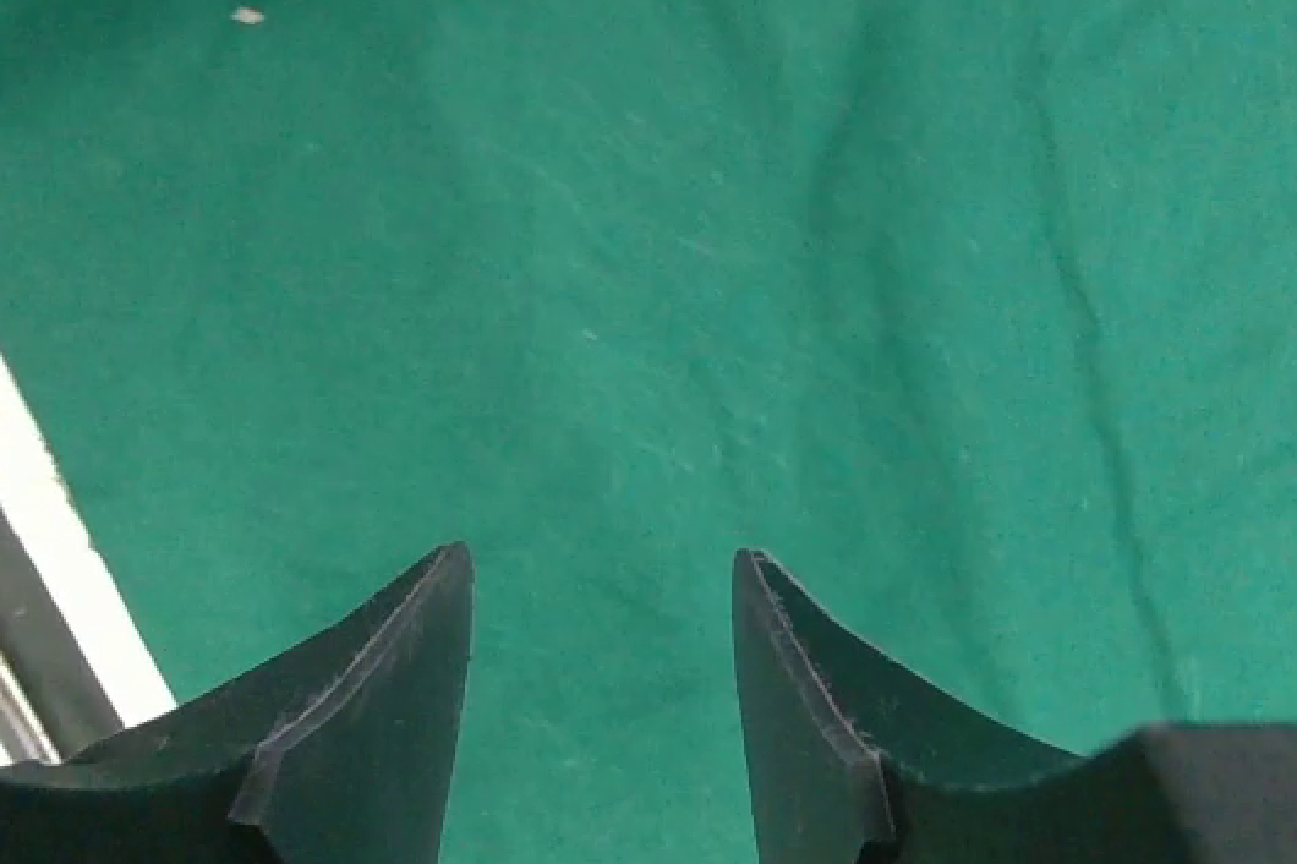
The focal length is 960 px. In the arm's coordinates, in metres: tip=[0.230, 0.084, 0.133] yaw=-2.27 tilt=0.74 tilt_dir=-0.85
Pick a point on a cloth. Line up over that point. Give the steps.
Cloth: at (916, 221)
Going straight down, the gripper lands at: (563, 452)
Gap right in the image ≈ 0.101 m
Gap up in the image ≈ 0.064 m
Image right, in the arm's axes = (cos(yaw), sin(yaw)) = (cos(-2.27), sin(-2.27)) = (-0.644, -0.765)
Image up, in the arm's axes = (-sin(yaw), cos(yaw)) = (0.765, -0.644)
Move = gap right * image right + gap up * image up = 0.101 * (-0.644, -0.765) + 0.064 * (0.765, -0.644) = (-0.016, -0.118) m
New position = tip + move = (0.230, 0.084) + (-0.016, -0.118) = (0.214, -0.034) m
Length of the move = sqrt((-0.016)^2 + (-0.118)^2) = 0.119 m
Already lined up (within 0.02 m)? 0.119 >= 0.02, so no
